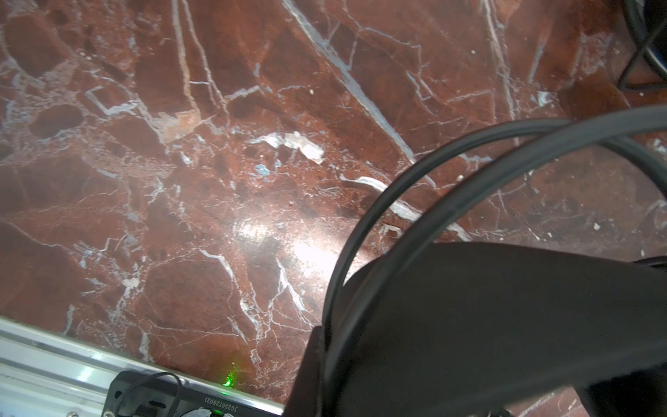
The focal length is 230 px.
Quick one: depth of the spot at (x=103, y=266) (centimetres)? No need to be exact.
20cm
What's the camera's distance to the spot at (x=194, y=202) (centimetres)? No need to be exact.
19cm
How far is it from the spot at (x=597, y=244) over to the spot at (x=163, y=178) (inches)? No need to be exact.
15in
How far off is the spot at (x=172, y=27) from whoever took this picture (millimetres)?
155mm
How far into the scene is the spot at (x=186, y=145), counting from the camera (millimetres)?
175mm
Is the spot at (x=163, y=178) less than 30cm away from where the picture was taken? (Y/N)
Y
